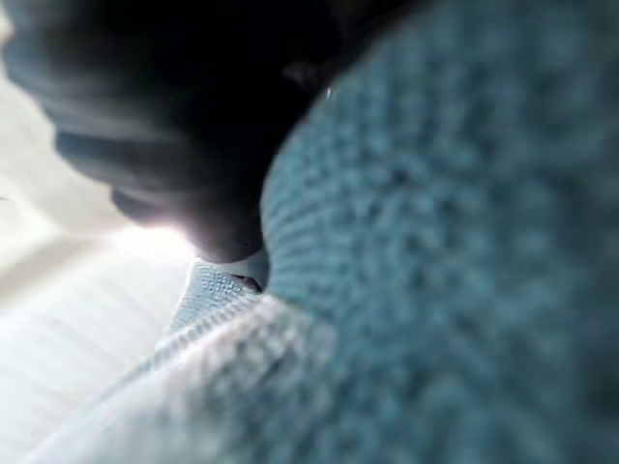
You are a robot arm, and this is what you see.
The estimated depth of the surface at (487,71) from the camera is 37 mm.
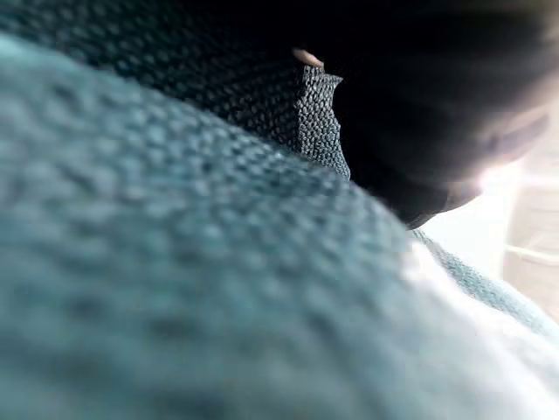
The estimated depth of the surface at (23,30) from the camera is 49 mm.
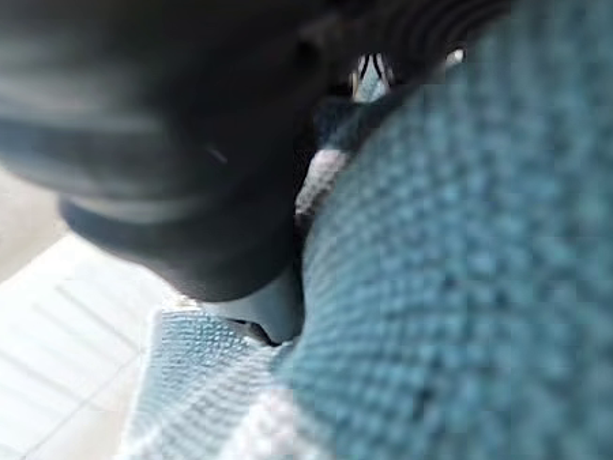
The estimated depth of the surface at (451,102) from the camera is 70 mm.
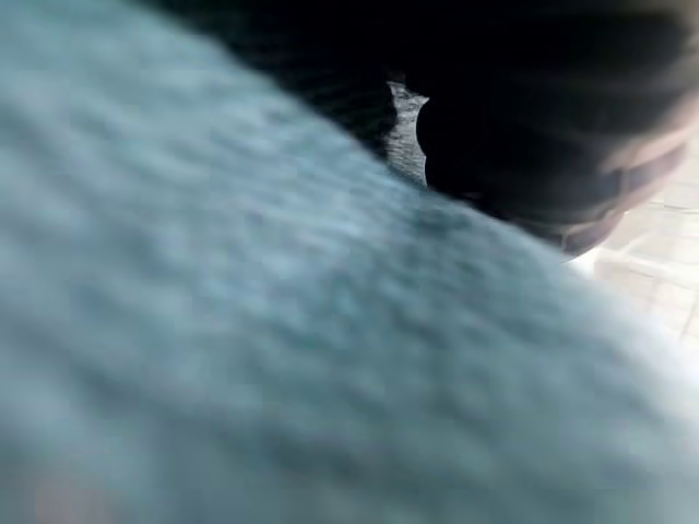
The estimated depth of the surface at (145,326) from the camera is 55 mm.
